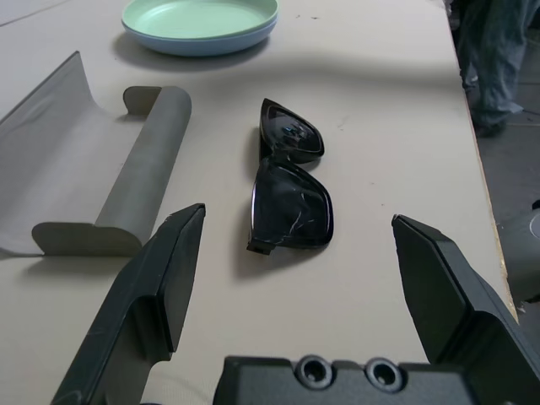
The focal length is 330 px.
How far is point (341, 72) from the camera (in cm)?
36.6
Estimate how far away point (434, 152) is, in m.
0.257
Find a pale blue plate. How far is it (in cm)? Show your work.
Pixel: (196, 42)
Edge pixels: (125, 28), (272, 28)
Size in the image = 272 − 125 = 147 px
True size ≈ 16.4 cm
Depth = focal length × true size ÷ size in the image = 330 × 16.4 ÷ 147 = 36.8 cm
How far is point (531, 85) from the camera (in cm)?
178.5
